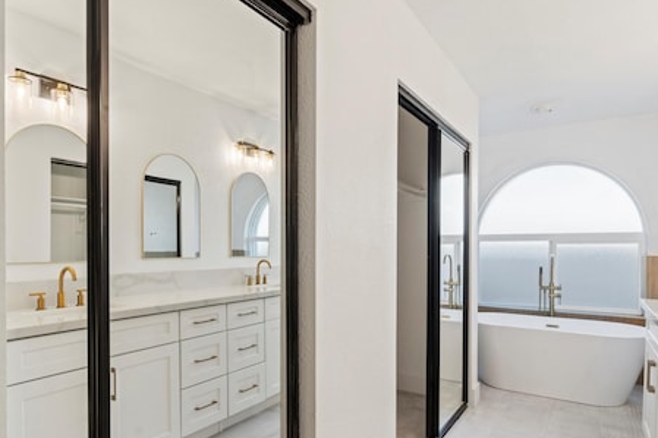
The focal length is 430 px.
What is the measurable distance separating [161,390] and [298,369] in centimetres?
54

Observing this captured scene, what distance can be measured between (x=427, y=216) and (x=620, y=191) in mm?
2697

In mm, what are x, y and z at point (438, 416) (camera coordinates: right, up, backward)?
(719, -1307, -2800)

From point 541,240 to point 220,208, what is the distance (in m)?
4.26

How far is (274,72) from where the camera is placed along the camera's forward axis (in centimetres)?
154

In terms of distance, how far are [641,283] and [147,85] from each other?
4.81m

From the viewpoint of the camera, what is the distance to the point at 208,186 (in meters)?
1.30

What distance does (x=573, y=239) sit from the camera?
15.0ft

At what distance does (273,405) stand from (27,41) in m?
1.25

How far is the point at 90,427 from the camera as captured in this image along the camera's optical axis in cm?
88

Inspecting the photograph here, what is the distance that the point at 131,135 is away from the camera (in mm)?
1024

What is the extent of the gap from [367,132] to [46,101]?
4.17ft

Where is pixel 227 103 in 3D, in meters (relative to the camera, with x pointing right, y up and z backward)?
(-0.33, 0.37, -1.40)

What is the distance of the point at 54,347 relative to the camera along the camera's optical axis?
0.85m

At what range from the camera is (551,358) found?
12.0 feet

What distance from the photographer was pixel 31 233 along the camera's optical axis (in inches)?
31.9

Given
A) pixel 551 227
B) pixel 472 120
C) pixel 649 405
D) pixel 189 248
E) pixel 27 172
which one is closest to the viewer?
pixel 27 172

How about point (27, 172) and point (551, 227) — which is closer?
point (27, 172)

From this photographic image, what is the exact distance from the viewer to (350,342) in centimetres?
172

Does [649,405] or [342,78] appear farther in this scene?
[649,405]

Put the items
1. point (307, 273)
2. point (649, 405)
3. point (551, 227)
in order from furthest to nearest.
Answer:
point (551, 227)
point (649, 405)
point (307, 273)

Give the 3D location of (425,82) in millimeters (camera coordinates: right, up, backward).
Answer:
(553, 781, -2579)

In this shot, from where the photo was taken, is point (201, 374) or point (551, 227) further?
point (551, 227)
